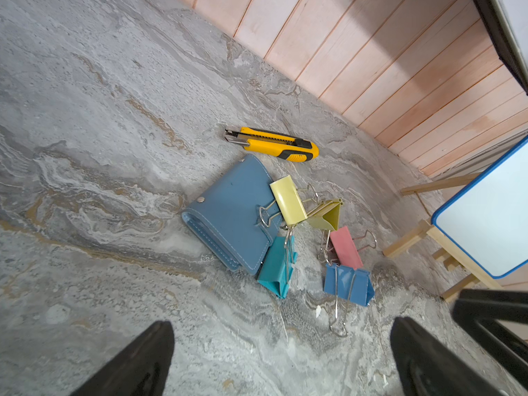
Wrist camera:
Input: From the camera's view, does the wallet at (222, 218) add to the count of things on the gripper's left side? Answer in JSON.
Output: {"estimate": "yes"}
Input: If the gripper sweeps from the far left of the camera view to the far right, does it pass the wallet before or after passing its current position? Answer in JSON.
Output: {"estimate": "before"}
